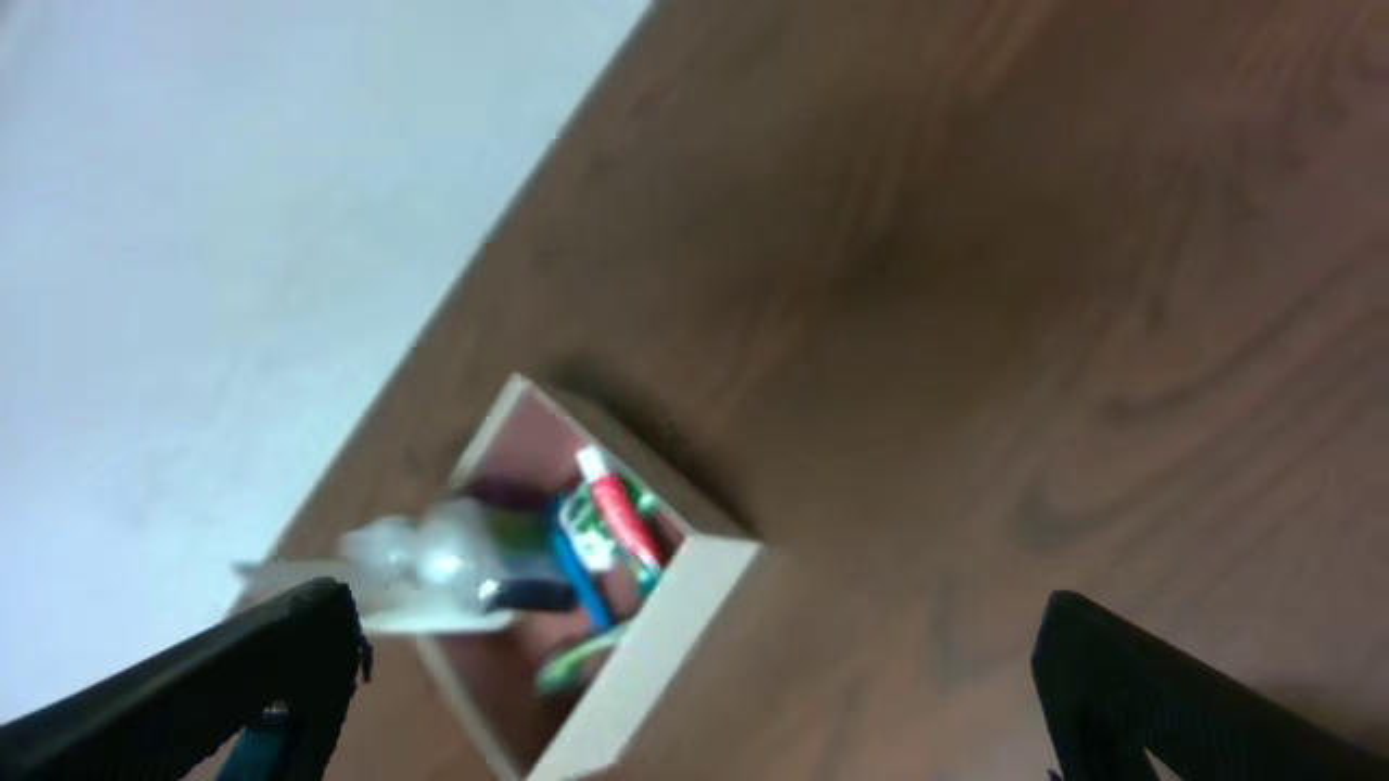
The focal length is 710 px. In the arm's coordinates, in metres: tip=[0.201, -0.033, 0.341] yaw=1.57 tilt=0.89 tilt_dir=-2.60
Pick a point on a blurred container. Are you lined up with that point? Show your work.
Blurred container: pixel (641, 641)
Going straight down, the gripper lands at: (1038, 615)
Gap right in the picture ≈ -0.200 m
Gap up in the picture ≈ -0.015 m
Picture right, in the arm's axes = (cos(yaw), sin(yaw)) = (cos(1.57), sin(1.57)) = (0.001, 1.000)
Picture up, in the arm's axes = (-sin(yaw), cos(yaw)) = (-1.000, 0.001)
Move = gap right · picture right + gap up · picture up = -0.200 · (0.001, 1.000) + (-0.015) · (-1.000, 0.001) = (0.015, -0.200) m
New position = tip + move = (0.201, -0.033) + (0.015, -0.200) = (0.216, -0.233) m
Distance to move = √(0.015² + (-0.200)²) = 0.201 m
Lined up (within 0.02 m)? 0.201 ≥ 0.02, so no
